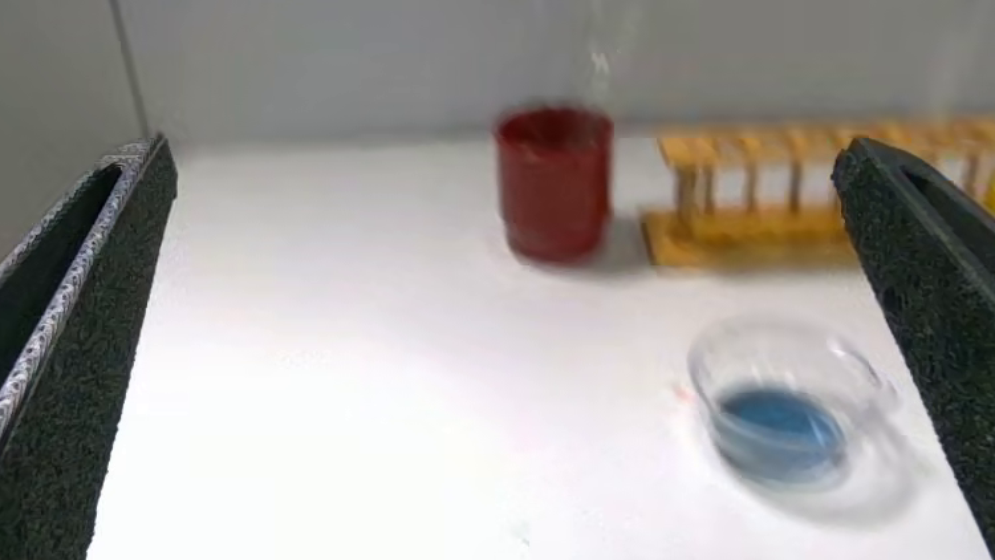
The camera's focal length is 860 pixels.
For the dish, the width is 10 cm.
